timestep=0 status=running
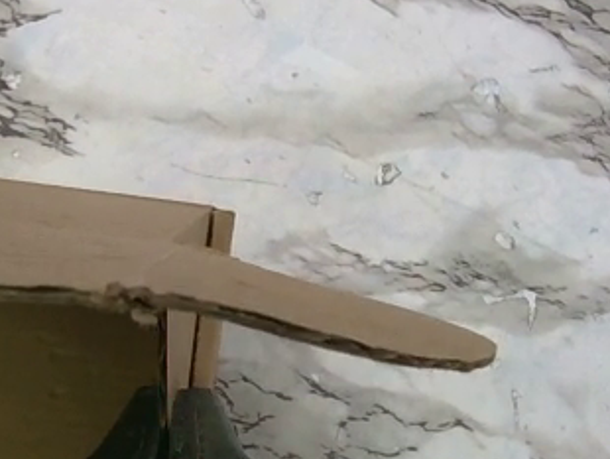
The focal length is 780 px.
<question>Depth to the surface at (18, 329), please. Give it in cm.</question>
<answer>20.8 cm</answer>
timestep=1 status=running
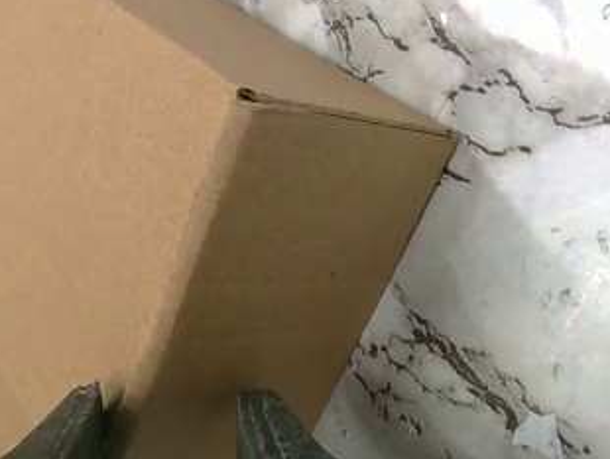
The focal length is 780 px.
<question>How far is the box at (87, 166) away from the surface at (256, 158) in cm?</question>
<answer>4.5 cm</answer>
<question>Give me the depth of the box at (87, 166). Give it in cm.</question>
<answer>15.0 cm</answer>
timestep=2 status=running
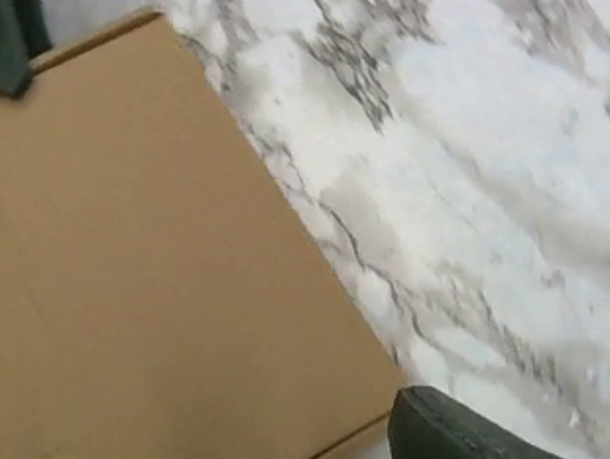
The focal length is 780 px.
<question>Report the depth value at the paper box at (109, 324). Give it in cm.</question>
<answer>25.3 cm</answer>
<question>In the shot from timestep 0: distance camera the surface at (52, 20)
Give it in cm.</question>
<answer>27.4 cm</answer>
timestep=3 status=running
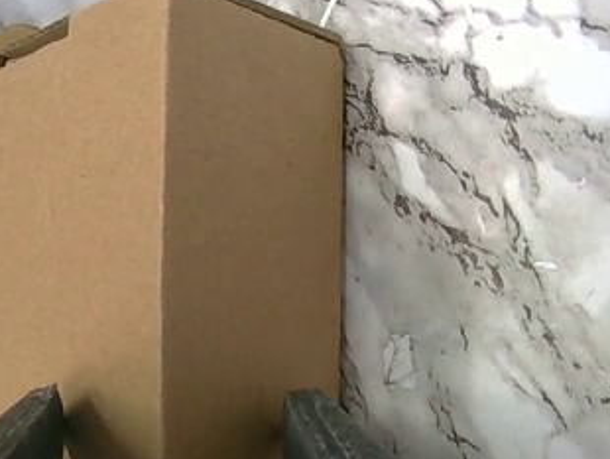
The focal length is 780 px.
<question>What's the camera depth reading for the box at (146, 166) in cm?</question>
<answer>13.6 cm</answer>
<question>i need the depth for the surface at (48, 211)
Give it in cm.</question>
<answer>15.3 cm</answer>
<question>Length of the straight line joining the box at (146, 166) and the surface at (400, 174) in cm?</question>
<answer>5.5 cm</answer>
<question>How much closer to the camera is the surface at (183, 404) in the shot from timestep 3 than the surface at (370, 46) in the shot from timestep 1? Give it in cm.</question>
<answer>4.2 cm</answer>
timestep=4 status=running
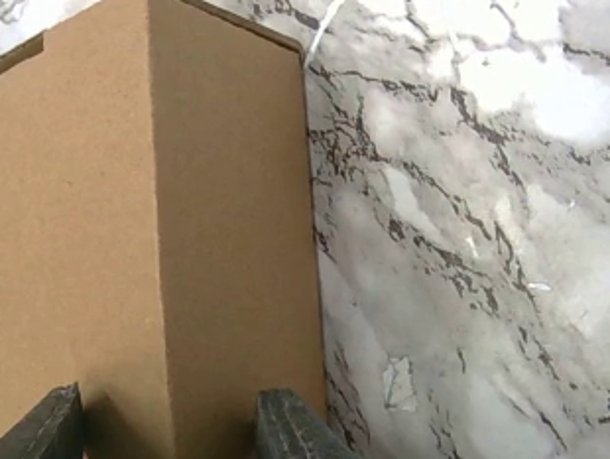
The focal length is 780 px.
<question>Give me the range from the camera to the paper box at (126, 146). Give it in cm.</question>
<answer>14.1 cm</answer>
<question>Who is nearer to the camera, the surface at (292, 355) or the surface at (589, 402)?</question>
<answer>the surface at (589, 402)</answer>
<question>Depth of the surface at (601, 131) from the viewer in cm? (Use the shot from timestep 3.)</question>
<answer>13.9 cm</answer>
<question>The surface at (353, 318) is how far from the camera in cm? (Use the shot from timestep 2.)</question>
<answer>27.0 cm</answer>
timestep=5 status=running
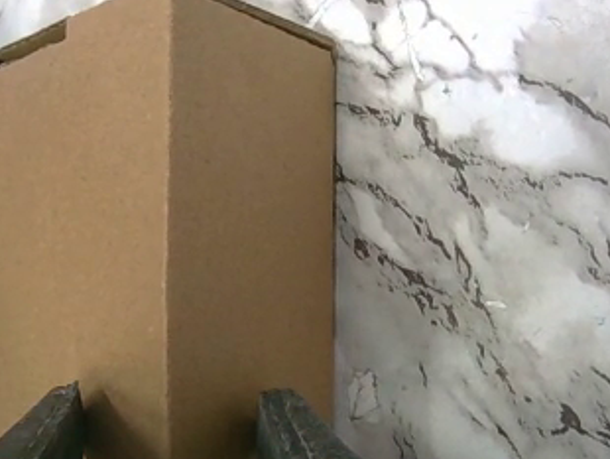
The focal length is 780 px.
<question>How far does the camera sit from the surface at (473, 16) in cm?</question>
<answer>15.9 cm</answer>
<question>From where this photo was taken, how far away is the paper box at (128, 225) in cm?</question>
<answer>13.8 cm</answer>
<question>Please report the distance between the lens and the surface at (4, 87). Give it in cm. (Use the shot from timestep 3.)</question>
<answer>16.8 cm</answer>
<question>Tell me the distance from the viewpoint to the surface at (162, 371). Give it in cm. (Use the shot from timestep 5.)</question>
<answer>13.0 cm</answer>
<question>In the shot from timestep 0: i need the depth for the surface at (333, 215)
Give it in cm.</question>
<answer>24.8 cm</answer>
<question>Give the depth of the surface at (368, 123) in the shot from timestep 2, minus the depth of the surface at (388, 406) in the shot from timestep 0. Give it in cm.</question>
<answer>14.6 cm</answer>
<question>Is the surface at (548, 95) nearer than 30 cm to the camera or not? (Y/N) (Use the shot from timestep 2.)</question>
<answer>N</answer>
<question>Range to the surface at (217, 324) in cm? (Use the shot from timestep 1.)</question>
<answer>13.5 cm</answer>
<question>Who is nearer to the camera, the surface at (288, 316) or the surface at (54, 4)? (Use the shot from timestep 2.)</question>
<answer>the surface at (288, 316)</answer>
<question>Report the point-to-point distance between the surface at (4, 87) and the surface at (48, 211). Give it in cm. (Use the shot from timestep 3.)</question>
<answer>3.4 cm</answer>
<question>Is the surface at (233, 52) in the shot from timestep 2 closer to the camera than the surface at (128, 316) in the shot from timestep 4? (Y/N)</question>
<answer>N</answer>
